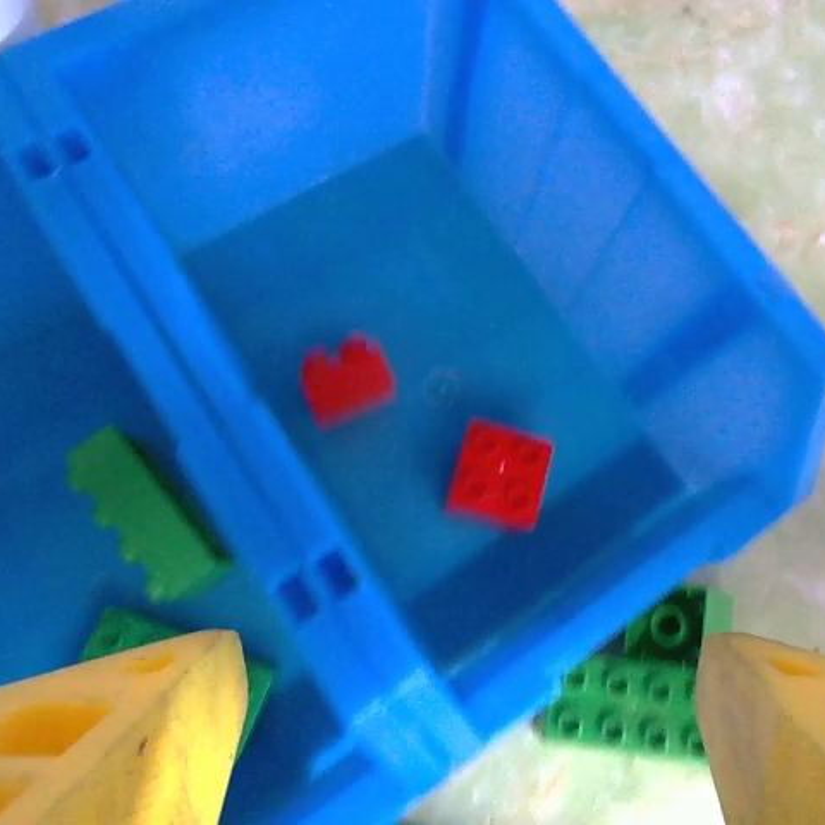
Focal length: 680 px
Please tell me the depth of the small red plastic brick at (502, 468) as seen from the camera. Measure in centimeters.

24.1 centimetres

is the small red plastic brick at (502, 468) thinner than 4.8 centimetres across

yep

